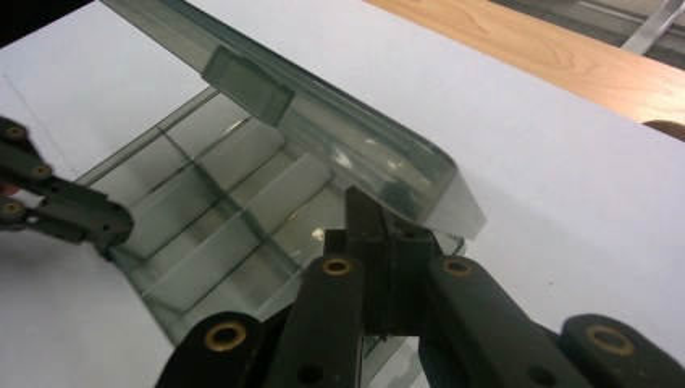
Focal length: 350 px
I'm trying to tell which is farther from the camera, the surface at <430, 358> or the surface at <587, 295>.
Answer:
The farther one is the surface at <587, 295>.
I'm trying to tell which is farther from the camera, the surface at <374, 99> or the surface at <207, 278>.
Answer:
The farther one is the surface at <374, 99>.
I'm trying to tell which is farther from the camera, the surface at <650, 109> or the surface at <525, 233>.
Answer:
The farther one is the surface at <650, 109>.
